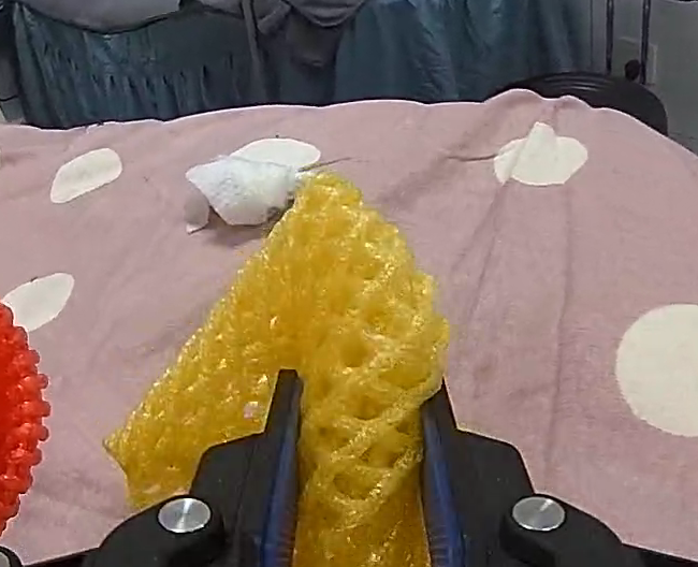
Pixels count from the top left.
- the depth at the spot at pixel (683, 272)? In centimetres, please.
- 28.8 centimetres
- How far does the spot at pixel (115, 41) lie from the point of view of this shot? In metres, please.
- 1.310 metres
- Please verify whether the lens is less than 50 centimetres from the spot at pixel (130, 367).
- yep
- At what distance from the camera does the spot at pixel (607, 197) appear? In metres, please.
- 0.343 metres
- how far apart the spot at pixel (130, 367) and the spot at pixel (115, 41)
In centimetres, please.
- 120.2 centimetres
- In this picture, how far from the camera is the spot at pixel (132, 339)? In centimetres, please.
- 34.0 centimetres
